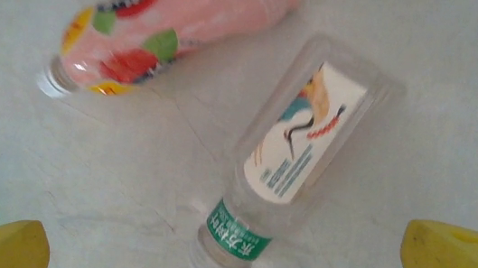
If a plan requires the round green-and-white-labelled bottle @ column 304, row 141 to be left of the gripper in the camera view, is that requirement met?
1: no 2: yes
1: no
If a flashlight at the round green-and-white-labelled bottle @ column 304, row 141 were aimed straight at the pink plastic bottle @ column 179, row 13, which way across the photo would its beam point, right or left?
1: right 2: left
2: left
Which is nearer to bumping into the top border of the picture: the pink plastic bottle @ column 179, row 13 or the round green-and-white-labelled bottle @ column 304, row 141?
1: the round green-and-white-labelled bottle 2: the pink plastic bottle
2: the pink plastic bottle
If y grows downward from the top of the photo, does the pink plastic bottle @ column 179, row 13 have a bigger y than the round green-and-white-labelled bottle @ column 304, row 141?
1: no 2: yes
1: no
